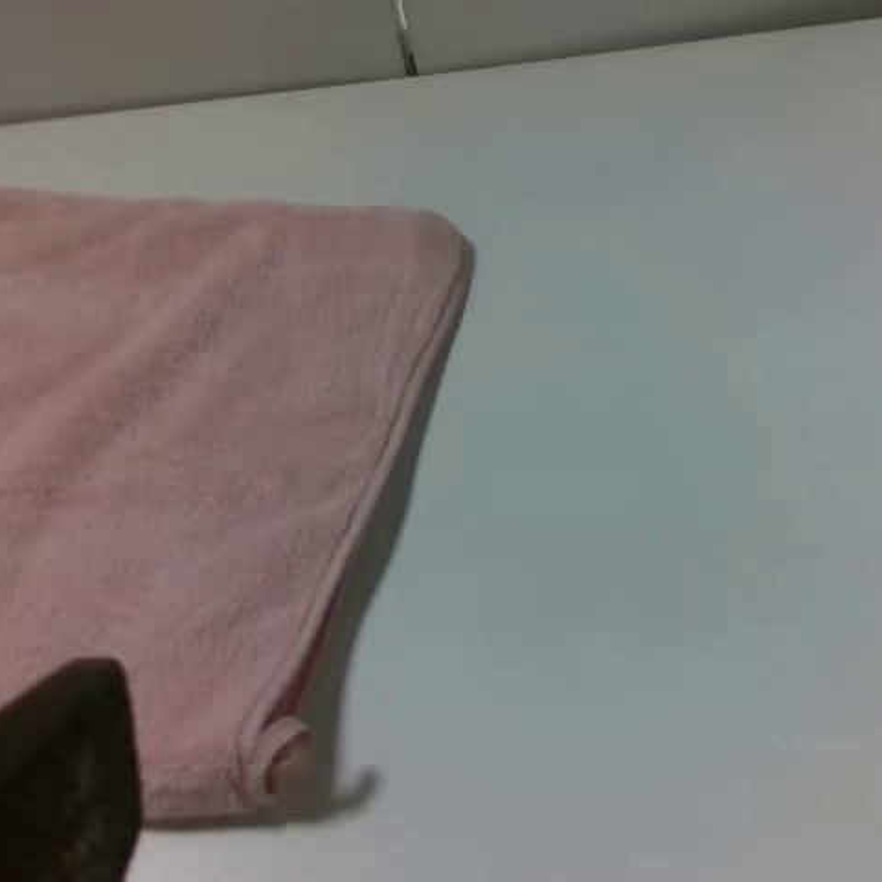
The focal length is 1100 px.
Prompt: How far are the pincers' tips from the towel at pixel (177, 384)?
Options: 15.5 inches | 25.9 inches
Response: 15.5 inches

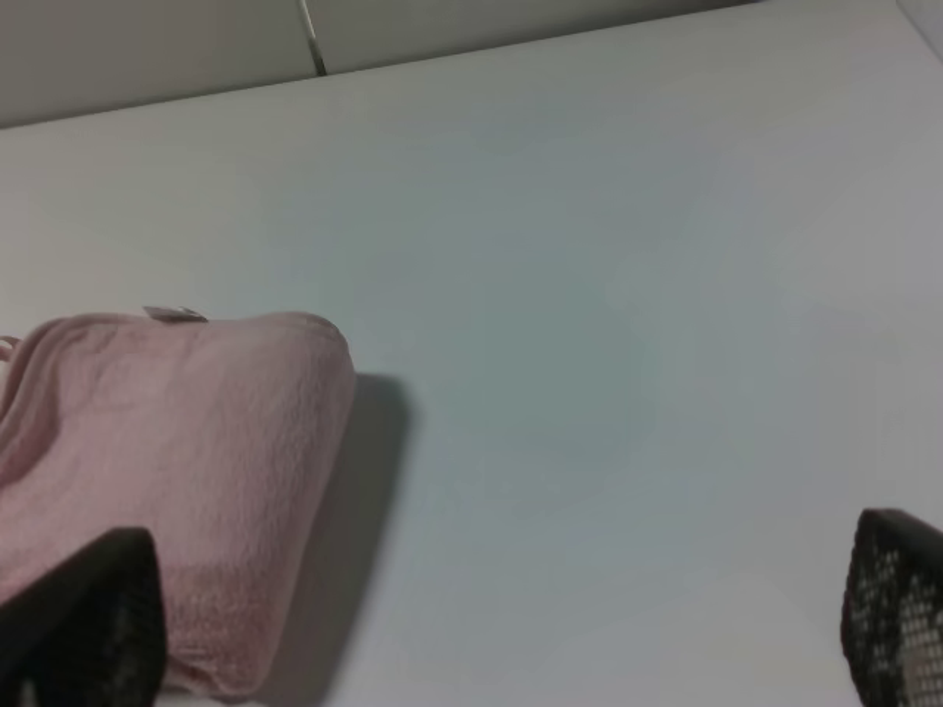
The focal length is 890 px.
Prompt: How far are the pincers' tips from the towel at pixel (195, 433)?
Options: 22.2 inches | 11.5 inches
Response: 11.5 inches

